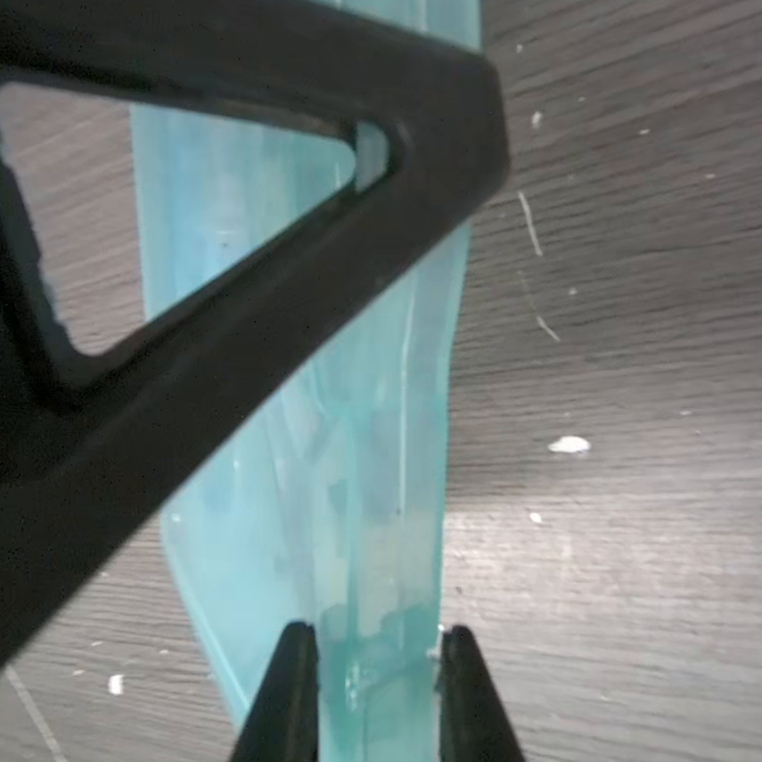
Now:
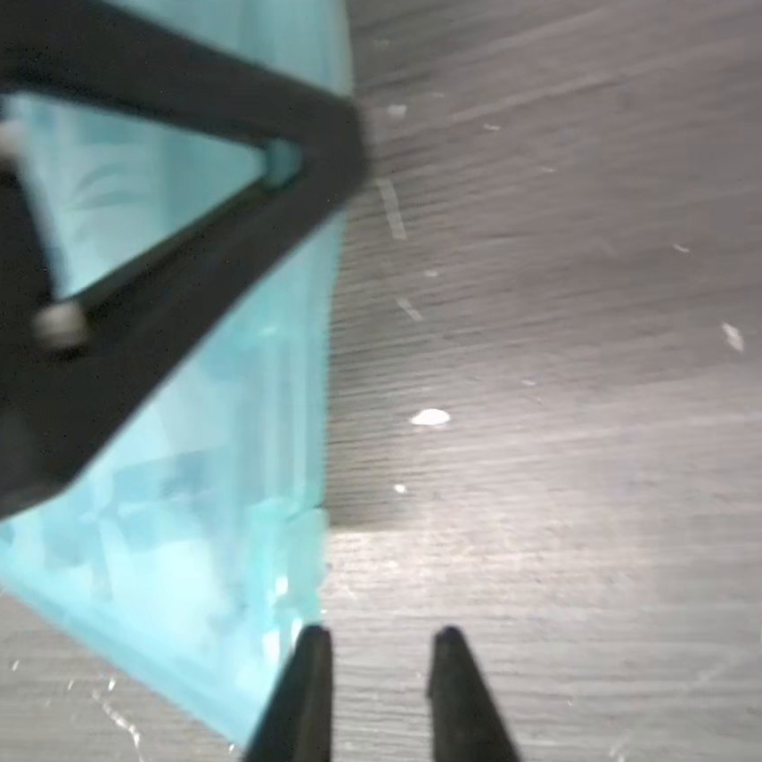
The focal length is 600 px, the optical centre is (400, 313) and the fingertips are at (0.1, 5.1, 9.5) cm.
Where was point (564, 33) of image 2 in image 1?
[732, 21]
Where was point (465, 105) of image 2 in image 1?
[612, 109]
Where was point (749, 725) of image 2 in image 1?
out of view
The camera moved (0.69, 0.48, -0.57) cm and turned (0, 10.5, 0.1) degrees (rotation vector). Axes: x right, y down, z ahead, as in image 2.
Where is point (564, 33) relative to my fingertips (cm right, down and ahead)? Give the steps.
Same point in image 1: (732, 21)
Lens distortion: small
With the camera's turn undone = (732, 21) rotated by (0, -10.5, -0.1) degrees = (600, 43)
Disparity in x = 600 − 564 = 36 px
Pixels from centre = 600 − 400 = 200 px
Depth = (focal length × move right − pixels from centre × move ahead) ÷ disparity = (600 × 0.69 − 200 × (-0.57)) ÷ 36 = (414 − (-114)) ÷ 36 = 528 ÷ 36 = 14.7 cm
Right of the camera ≈ 4.0 cm
Down from the camera ≈ -6.4 cm
Offset = (right, down, depth) − fingertips = (4.0, -6.4, 14.7) − (0.1, 5.1, 9.5) = (3.9, -11.5, 5.2) cm
Between the fingers? no
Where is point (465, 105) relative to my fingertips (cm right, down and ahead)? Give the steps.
Same point in image 1: (612, 109)
Lens distortion: small
With the camera's turn undone = (612, 109) rotated by (0, -10.5, -0.1) degrees = (494, 118)
Disparity in x = 494 − 465 = 29 px
Pixels from centre = 494 − 400 = 94 px
Depth = (focal length × move right − pixels from centre × move ahead) ÷ disparity = (600 × 0.69 − 94 × (-0.57)) ÷ 29 = (414 − (-53.58)) ÷ 29 = 467.58 ÷ 29 = 16.1 cm
Right of the camera ≈ 1.8 cm
Down from the camera ≈ -5.2 cm
Offset = (right, down, depth) − fingertips = (1.8, -5.2, 16.1) − (0.1, 5.1, 9.5) = (1.7, -10.3, 6.6) cm
Between the fingers? no
